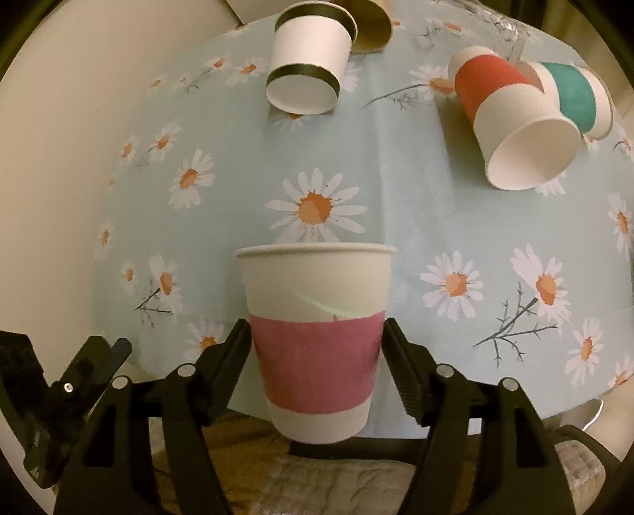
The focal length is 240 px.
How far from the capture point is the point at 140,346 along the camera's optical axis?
199mm

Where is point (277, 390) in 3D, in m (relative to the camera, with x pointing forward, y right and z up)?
(0.095, -0.015, -0.055)

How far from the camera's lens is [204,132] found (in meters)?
0.206

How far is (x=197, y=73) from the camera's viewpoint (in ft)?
0.783

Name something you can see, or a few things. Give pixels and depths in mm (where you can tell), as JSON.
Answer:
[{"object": "pink band", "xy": [317, 341]}, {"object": "light blue daisy cloth", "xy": [395, 190], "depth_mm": 145}, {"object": "teal-band cup", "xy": [578, 95]}, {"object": "brown cup", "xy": [372, 28]}, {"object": "red-band cup", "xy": [511, 118]}, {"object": "black-striped white cup", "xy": [307, 63], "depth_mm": 120}]

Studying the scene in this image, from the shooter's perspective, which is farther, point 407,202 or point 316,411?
point 407,202

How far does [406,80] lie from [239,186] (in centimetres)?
16.8

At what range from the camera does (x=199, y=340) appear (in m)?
0.174

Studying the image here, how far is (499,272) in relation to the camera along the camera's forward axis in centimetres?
11.9

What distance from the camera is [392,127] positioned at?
0.150 m

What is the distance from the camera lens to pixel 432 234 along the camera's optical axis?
135mm

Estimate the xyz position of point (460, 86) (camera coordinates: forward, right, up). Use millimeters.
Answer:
(107, 98, 118)

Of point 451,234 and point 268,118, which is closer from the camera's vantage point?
point 451,234

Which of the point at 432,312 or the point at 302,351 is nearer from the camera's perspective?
the point at 302,351

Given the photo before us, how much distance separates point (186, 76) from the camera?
0.249 metres

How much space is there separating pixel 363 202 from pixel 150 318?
0.219 metres

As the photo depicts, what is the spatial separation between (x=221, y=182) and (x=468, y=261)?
19.3 cm

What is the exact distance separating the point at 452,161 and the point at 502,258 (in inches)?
2.85
